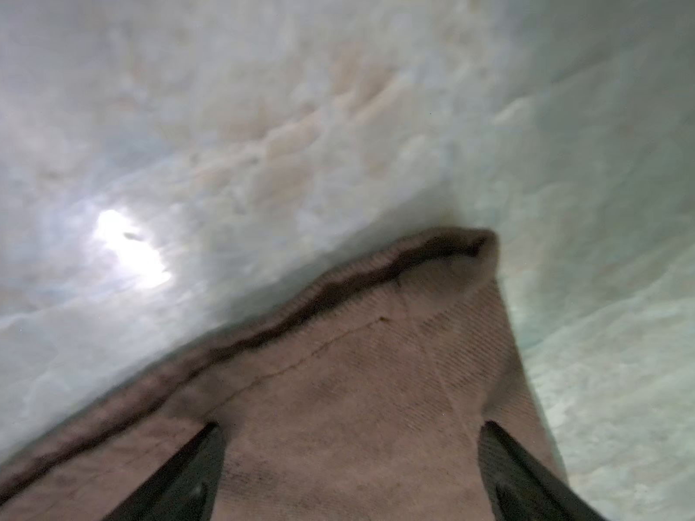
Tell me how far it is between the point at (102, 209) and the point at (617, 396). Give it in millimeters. 174
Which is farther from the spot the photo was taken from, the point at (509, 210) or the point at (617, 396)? point at (617, 396)
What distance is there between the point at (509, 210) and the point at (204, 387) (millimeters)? 94
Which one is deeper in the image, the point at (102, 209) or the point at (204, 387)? point at (204, 387)
